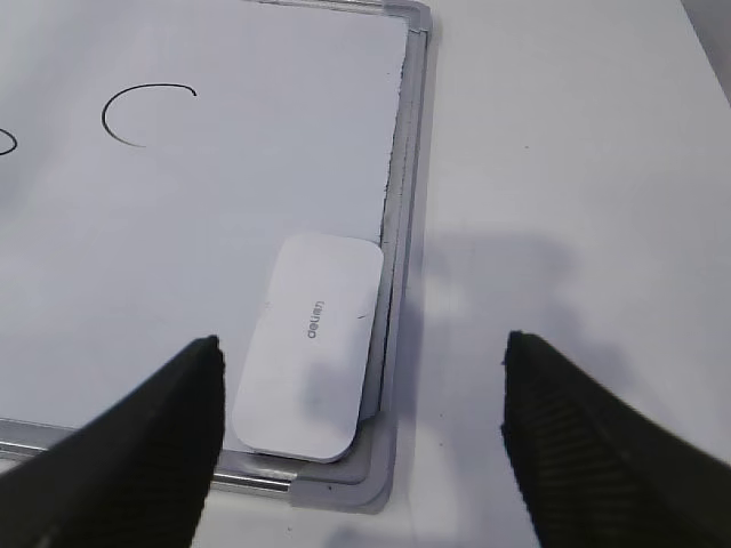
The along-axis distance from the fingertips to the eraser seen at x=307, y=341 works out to 14.4 centimeters.
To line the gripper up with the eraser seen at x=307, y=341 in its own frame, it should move 2.6 centimeters to the left and 8.7 centimeters down.
